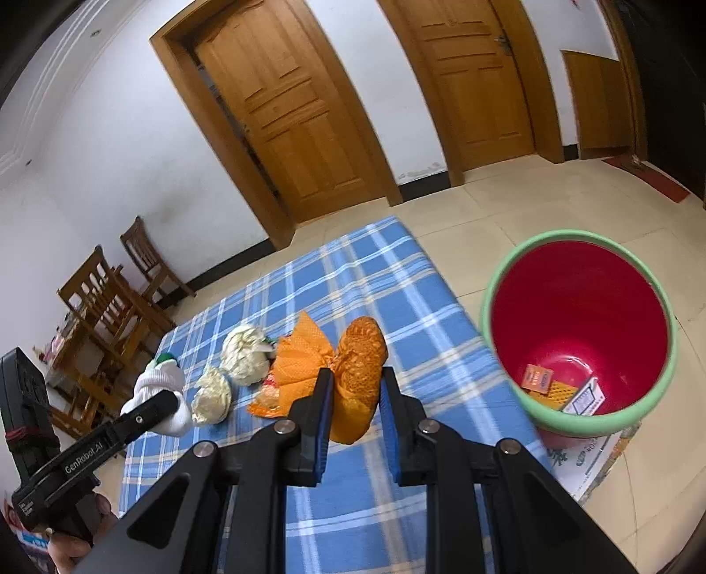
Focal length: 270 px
Can you tell how far the spot at column 534, row 240 is from the camera (meters)?

~0.276 m

Please report how much more distance separates the camera from the spot at column 503, row 164 than from the spot at column 474, row 456. (in meters)

~1.527 m

Looking at this photo, what's the depth of the spot at column 276, row 163 (meters)?

~1.799 m

From where this photo was taken, how far away is the spot at column 548, row 308 (meters)?

~0.336 m

depth of the spot at column 463, row 261
(in meters)

~1.109 m

In this picture, how far from the camera is the spot at column 332, row 339 (meters)?

~0.290 m

Quick check: how far is the spot at column 463, row 261 from the spot at column 534, row 240 (meters)?

~0.879 m

